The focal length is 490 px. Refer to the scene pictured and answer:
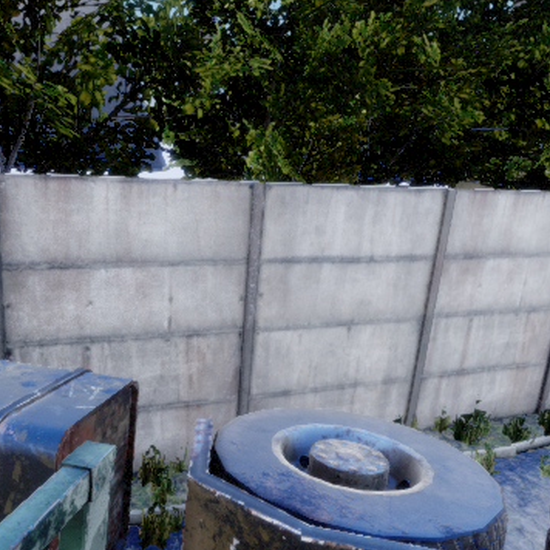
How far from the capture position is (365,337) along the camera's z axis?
706cm

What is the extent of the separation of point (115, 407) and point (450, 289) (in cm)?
627

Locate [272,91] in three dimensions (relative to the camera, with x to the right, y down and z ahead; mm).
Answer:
(-74, -2767, 7547)

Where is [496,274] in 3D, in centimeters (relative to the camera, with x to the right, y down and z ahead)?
(325, 0, 782)

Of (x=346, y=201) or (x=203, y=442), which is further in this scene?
(x=346, y=201)

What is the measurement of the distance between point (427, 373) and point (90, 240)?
5.32 metres

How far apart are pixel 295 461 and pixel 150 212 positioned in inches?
142

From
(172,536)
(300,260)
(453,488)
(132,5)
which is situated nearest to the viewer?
(453,488)

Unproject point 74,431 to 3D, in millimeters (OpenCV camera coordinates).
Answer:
(-753, 589, 1772)

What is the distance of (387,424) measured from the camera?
281cm

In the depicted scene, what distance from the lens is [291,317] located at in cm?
646

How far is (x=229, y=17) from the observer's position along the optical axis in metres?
6.99

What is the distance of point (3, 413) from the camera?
1666 millimetres

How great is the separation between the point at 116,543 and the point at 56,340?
343 centimetres

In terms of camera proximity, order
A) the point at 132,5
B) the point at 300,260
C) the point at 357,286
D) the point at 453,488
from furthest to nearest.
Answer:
the point at 132,5, the point at 357,286, the point at 300,260, the point at 453,488

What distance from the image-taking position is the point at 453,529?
71.6 inches

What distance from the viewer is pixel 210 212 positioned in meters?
5.69

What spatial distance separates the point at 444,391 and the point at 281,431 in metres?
6.16

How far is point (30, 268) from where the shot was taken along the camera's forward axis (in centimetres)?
499

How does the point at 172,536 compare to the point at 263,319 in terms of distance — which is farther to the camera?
the point at 263,319

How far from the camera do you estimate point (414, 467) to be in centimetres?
240

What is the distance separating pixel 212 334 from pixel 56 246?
7.01 ft

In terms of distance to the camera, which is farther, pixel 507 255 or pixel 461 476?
pixel 507 255
